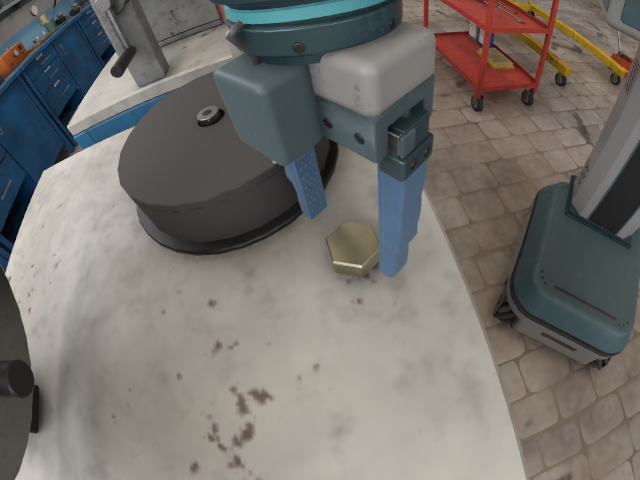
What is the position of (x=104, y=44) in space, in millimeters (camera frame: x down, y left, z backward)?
(-2081, 2294, -2570)

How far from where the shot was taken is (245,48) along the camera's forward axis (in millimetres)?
92

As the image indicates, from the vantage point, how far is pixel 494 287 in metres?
1.059

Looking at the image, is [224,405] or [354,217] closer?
[224,405]

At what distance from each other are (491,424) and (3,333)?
371 millimetres

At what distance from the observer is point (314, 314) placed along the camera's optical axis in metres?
0.232

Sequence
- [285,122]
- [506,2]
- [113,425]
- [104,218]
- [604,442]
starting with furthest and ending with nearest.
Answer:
[506,2], [604,442], [104,218], [113,425], [285,122]

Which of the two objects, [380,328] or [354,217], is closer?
[380,328]

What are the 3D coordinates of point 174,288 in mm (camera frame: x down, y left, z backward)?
(41, 124, -262)

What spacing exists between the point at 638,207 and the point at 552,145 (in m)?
0.846

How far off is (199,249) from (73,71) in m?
3.113

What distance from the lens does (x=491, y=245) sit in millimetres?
1144

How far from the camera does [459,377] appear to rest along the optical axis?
19.2 cm

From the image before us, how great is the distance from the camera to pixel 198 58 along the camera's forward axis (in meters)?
0.511

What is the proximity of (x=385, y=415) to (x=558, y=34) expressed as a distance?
11.364 ft

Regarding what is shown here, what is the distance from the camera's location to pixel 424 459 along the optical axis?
6.60 inches

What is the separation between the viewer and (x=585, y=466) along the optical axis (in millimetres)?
652

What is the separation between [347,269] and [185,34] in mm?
673

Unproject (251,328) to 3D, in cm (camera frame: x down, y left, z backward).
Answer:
(6.5, 5.0, -23.4)

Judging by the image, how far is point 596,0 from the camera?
2771 millimetres

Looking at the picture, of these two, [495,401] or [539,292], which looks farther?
[539,292]

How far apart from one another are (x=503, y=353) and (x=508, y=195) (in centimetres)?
67.6

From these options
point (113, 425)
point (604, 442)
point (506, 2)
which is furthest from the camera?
point (506, 2)
